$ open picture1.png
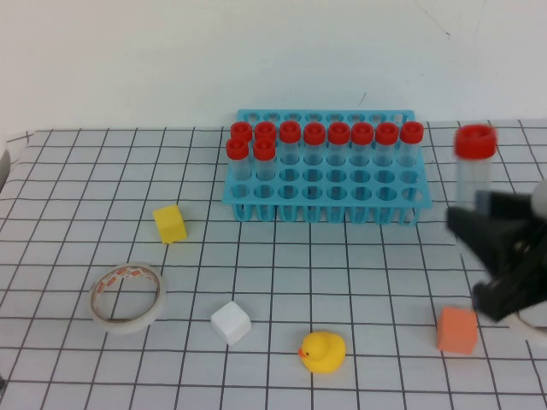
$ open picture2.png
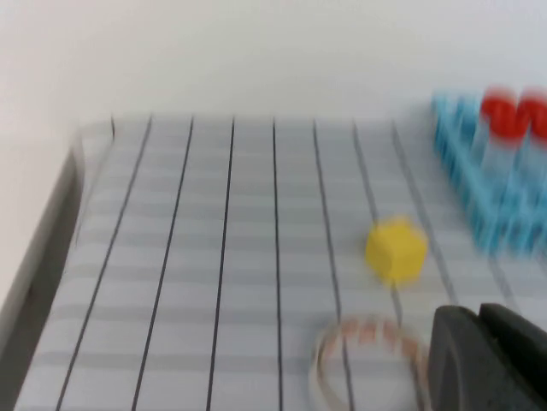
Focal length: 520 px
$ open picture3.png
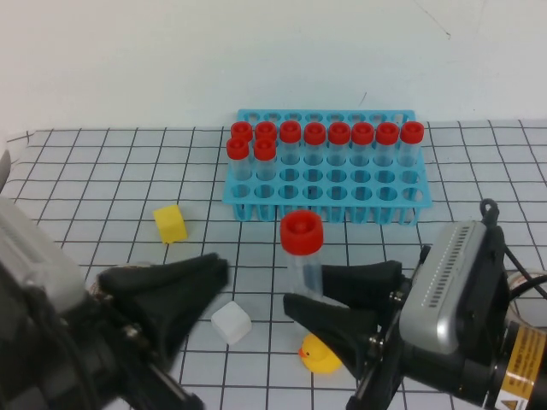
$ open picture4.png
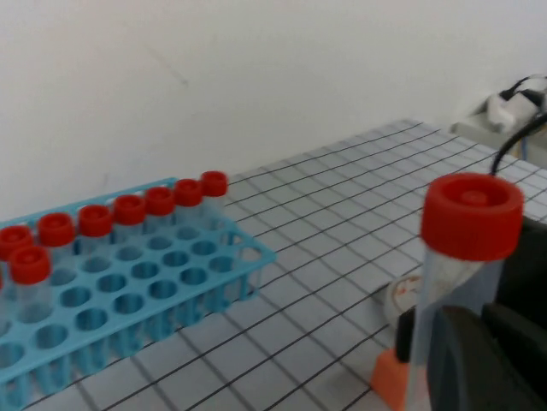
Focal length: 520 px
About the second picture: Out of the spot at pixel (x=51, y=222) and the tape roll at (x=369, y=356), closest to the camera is the tape roll at (x=369, y=356).
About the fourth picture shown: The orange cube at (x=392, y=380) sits 0.415 m from the camera.
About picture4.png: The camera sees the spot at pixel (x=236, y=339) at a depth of 0.474 m.
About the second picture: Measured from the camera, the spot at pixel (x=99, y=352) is 0.396 m away.
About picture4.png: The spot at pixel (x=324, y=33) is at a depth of 0.741 m.
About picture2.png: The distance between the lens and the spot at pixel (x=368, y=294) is 0.462 m.
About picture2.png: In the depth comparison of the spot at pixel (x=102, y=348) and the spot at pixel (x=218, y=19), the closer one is the spot at pixel (x=102, y=348).
